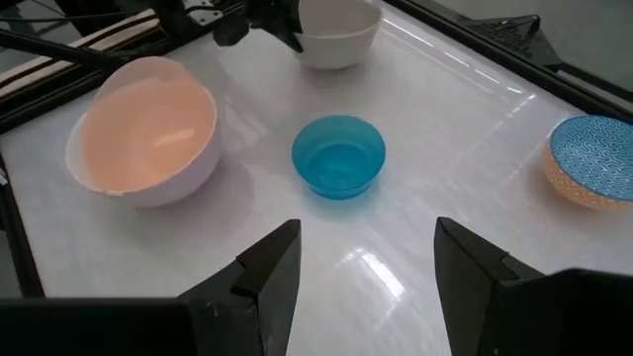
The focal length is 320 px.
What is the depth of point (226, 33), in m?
0.424
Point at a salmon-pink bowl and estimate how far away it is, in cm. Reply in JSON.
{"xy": [146, 130], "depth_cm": 45.2}
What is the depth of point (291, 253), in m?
0.084
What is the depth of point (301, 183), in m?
0.457
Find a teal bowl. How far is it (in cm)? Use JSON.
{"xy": [338, 156], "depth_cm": 46.8}
